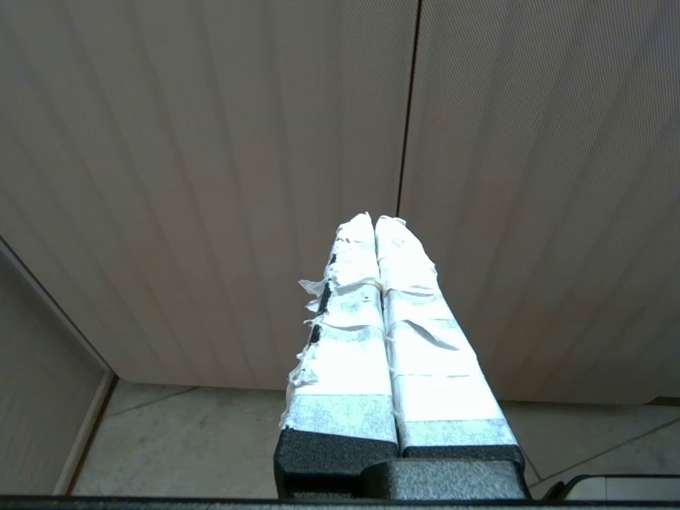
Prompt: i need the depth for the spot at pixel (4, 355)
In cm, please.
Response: Estimated at 56.1 cm.

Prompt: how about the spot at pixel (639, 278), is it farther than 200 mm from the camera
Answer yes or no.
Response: yes

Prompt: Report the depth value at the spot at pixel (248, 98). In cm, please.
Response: 34.8 cm from the camera.

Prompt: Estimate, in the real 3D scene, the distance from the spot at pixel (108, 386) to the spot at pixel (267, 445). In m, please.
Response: Somewhere around 0.293 m.

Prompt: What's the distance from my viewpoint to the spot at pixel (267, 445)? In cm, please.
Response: 74.0 cm, roughly.

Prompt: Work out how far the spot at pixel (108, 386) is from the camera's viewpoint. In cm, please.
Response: Roughly 77.7 cm.

